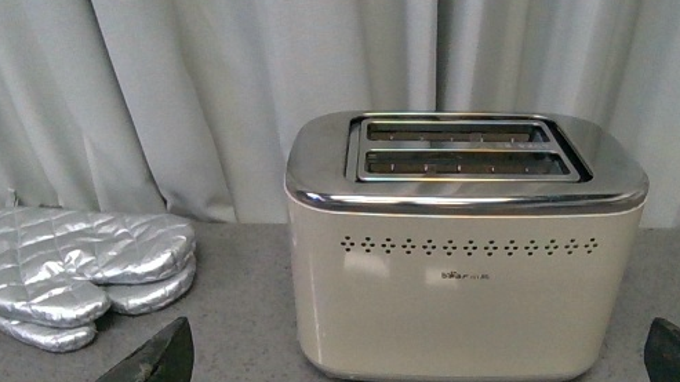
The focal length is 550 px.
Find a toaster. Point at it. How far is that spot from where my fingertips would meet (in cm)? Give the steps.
Where the fingertips would meet: at (406, 332), depth ≈ 10.0 cm
Toaster: at (462, 240), depth ≈ 35.2 cm
Forward = object depth − fingertip depth = 35.2 − 10.0 = 25.2 cm
Right of the fingertips ≈ 5.6 cm
Down from the fingertips ≈ -0.2 cm
Straight-line distance = √(forward² + right² + down²) = √(25.2² + 5.6² + (-0.2)²) = 25.8 cm
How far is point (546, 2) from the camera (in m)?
0.554
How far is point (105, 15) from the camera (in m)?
0.514
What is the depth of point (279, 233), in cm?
62.9
